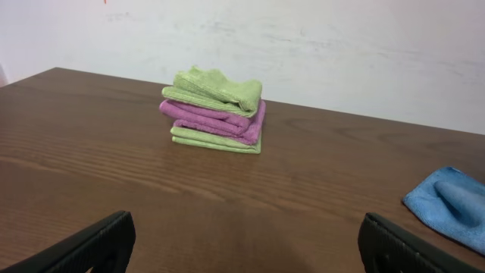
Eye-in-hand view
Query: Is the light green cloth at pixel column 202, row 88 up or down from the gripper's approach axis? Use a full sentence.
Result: For pointing at the light green cloth at pixel column 202, row 88, the required vertical shift in the end effector's frame is down.
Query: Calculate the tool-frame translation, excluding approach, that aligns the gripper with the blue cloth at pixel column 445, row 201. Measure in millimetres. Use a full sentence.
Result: To center the blue cloth at pixel column 445, row 201 on the tool axis, the gripper moves 306 mm right and 179 mm down.
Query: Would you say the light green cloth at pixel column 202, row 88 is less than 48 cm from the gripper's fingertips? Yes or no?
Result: yes
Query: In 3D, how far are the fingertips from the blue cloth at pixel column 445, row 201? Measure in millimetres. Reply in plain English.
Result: Straight-line range from the fingertips to the blue cloth at pixel column 445, row 201: 417 mm.
